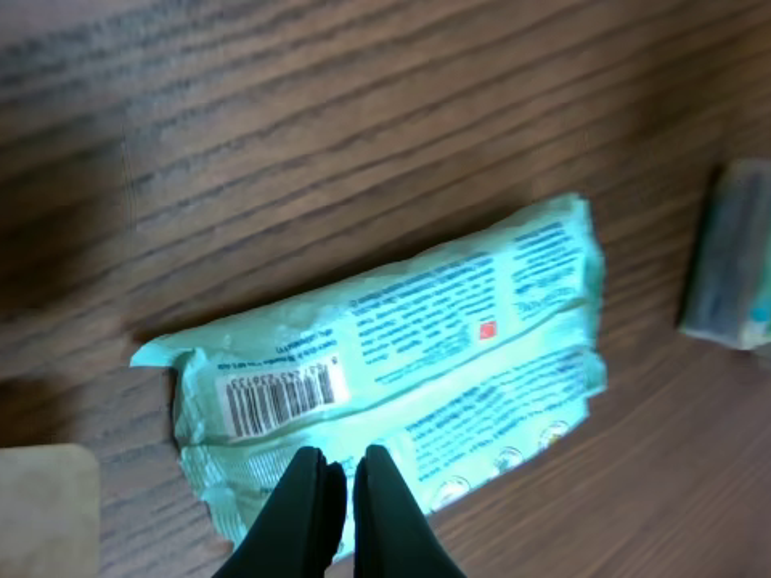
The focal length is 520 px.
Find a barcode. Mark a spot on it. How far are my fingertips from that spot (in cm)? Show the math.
Where the fingertips would meet: pixel (322, 475), depth ~ 9.5 cm
Barcode: pixel (267, 398), depth ~ 11.7 cm
Ahead = object depth - fingertip depth = 11.7 - 9.5 = 2.2 cm
Right of the fingertips ~ -1.3 cm
Down from the fingertips ~ -0.9 cm
Straight-line distance = sqrt(ahead**2 + right**2 + down**2) = sqrt(2.2**2 + (-1.3)**2 + (-0.9)**2) = 2.7 cm
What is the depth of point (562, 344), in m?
0.150
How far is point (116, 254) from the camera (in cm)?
11.5
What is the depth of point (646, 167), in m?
0.197
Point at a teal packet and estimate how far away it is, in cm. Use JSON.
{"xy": [428, 360], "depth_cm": 12.9}
